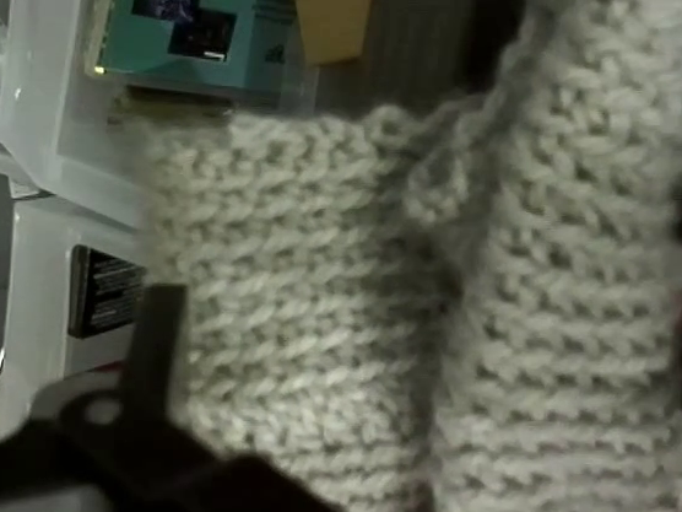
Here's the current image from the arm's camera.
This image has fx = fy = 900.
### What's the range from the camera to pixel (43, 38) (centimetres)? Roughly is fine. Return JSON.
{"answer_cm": 34}

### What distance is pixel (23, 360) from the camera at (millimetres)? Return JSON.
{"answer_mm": 392}

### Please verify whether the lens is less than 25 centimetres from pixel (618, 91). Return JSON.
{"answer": true}

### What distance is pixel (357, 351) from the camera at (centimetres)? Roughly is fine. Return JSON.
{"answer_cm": 16}

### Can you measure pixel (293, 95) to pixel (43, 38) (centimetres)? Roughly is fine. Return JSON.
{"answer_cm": 12}

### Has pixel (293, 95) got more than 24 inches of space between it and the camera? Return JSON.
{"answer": false}

